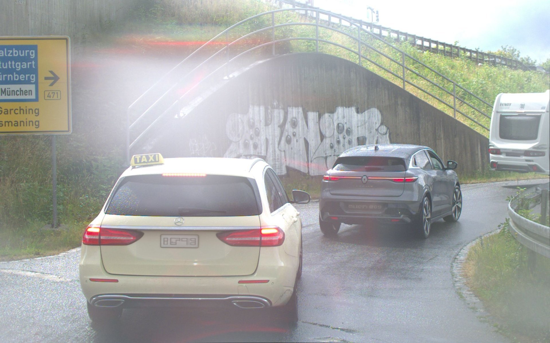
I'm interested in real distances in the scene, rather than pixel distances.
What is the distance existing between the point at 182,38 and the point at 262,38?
2.22m

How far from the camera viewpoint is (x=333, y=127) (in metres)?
27.1

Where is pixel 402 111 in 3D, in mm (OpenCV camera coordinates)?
(3814, -1648, 29006)

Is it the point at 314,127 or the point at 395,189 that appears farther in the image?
the point at 314,127

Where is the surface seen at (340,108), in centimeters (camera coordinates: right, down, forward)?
(187, -164, 2734)

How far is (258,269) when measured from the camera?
7.57 m

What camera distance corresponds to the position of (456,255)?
45.8 ft

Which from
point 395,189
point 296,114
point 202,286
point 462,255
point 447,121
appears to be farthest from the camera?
point 447,121

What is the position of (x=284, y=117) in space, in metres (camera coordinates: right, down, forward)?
(0.28, -1.31, 25.67)

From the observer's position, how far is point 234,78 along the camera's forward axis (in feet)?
80.6

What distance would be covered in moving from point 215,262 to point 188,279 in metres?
0.25

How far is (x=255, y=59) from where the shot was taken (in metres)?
25.9

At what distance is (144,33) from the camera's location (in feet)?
90.1

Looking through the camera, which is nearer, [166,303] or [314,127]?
[166,303]

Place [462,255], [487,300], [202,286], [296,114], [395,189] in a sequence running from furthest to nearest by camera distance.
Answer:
[296,114] > [395,189] > [462,255] > [487,300] > [202,286]

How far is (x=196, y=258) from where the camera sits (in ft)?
25.0

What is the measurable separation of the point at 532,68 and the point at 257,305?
71.9 metres

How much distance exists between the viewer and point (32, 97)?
18.0 meters

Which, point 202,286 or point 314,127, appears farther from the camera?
point 314,127

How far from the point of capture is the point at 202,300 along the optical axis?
7.53 metres

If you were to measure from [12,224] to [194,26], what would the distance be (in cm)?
1282

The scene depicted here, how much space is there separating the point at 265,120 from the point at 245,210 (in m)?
17.4

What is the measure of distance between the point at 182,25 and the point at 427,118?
817 cm
